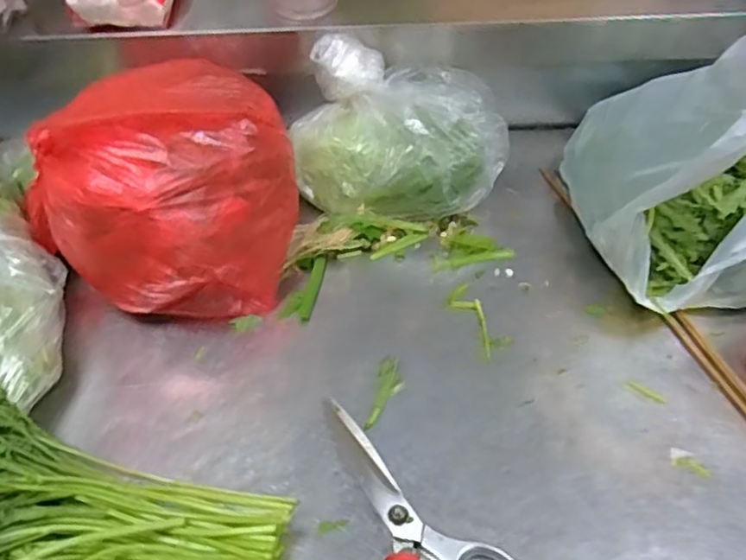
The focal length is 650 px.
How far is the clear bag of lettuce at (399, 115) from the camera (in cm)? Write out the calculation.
Endpoints: (288, 129), (508, 129)
Real span: about 19.7 cm
Apparent span = 508 - 288 = 220 px
Distance from the camera = focal length * real span / apparent span = 650 * 19.7 / 220 = 58.2 cm
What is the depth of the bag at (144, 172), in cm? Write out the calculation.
Endpoints: (25, 194), (298, 194)
Real span: about 22.1 cm
Apparent span = 298 - 25 = 273 px
Distance from the camera = focal length * real span / apparent span = 650 * 22.1 / 273 = 52.6 cm
